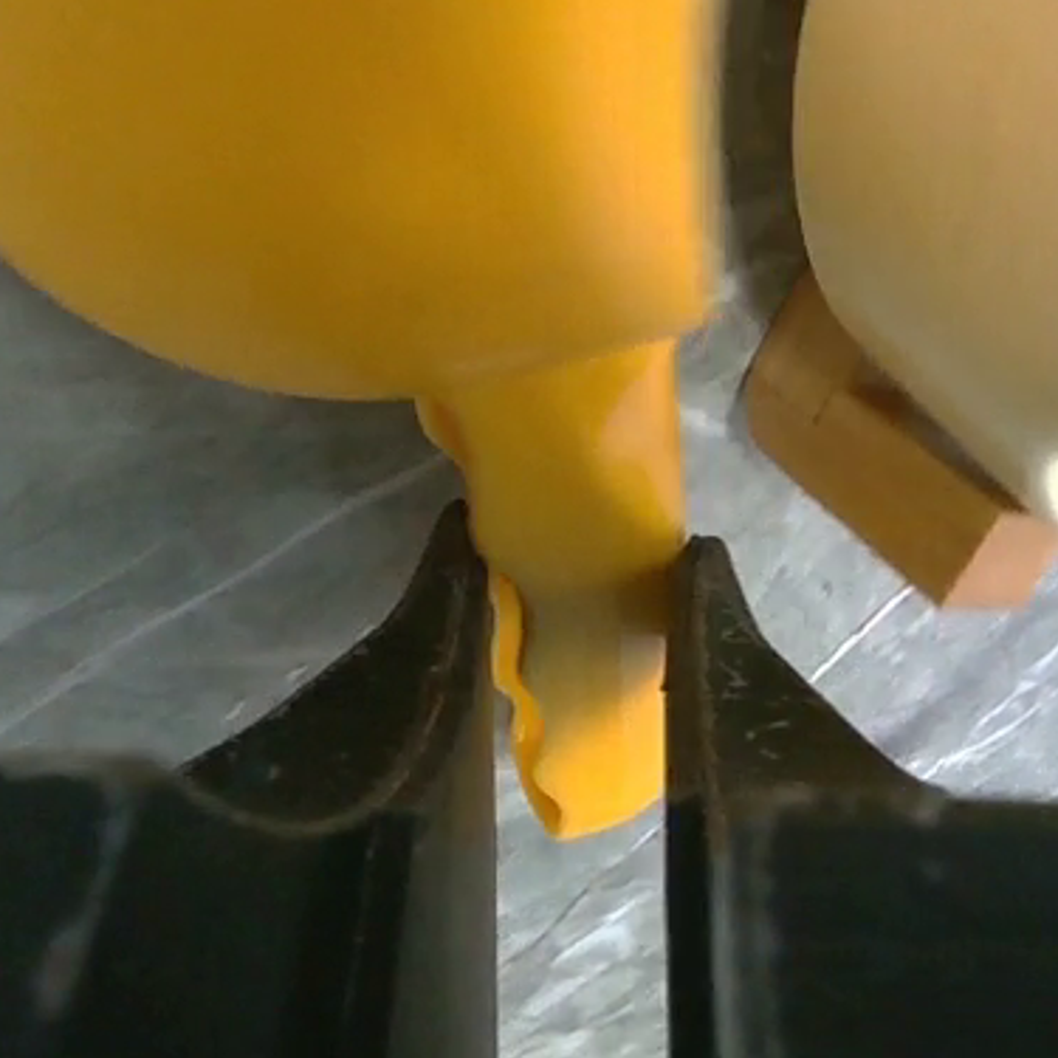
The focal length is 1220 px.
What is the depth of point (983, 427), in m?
0.130
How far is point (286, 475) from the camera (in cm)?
13.9
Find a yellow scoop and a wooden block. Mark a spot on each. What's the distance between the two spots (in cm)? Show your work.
Yellow scoop: at (263, 184), depth ≈ 9.8 cm
Wooden block: at (844, 433), depth ≈ 16.4 cm
Difference in the image plane ≈ 6.1 cm
Depth difference = 16.4 - 9.8 = 6.6 cm
Total distance = √(difference in the image plane² + depth difference²) = √(6.1² + 6.6²) = 9.0 cm
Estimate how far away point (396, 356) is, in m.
0.112
